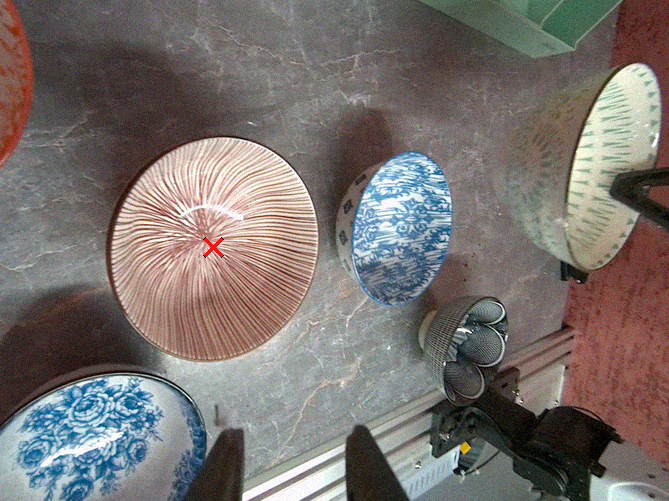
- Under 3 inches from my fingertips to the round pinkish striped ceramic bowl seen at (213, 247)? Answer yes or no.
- No
